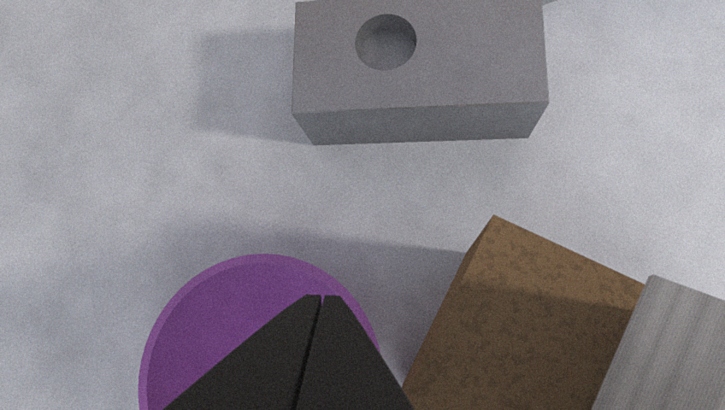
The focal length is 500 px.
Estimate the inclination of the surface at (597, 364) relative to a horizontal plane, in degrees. 0
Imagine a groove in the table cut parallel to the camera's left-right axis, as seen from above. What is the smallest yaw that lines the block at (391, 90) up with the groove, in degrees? 0
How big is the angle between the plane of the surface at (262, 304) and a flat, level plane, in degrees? 51
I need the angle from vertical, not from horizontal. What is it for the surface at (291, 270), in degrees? 15
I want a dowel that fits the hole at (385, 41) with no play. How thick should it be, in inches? 1
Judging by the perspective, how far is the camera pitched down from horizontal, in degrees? 76
